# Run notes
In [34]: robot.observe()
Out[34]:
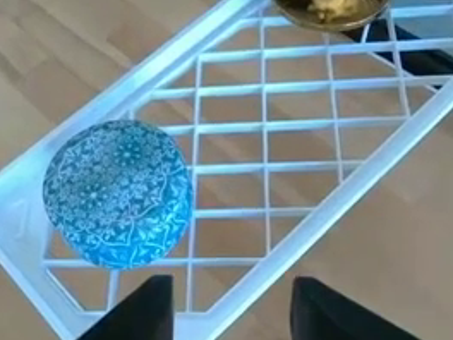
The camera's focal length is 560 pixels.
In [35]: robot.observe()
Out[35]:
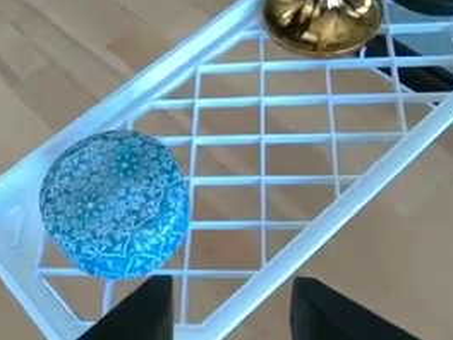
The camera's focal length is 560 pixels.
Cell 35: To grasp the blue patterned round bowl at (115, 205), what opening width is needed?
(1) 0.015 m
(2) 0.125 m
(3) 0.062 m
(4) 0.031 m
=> (3) 0.062 m
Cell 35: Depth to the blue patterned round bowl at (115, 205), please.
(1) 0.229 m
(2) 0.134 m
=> (1) 0.229 m
